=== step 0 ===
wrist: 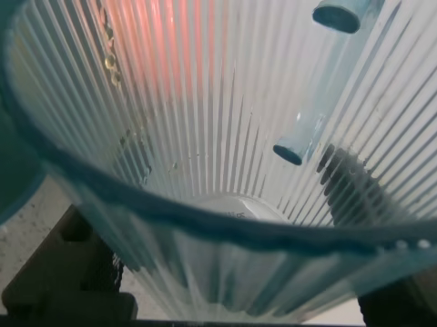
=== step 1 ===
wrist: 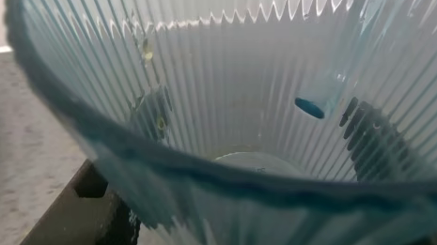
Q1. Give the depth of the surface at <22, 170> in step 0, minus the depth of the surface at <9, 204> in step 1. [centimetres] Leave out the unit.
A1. -3.8

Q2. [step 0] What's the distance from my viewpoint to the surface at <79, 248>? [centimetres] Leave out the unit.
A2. 7.4

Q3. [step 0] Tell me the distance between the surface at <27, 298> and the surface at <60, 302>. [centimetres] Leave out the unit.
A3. 0.7

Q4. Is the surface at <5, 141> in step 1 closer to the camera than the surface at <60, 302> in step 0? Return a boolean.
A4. False

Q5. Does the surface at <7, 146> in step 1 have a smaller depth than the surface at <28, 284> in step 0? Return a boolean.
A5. False

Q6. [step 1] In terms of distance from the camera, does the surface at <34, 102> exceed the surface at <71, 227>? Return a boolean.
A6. True

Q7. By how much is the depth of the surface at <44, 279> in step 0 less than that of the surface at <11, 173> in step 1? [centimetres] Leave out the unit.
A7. 13.7

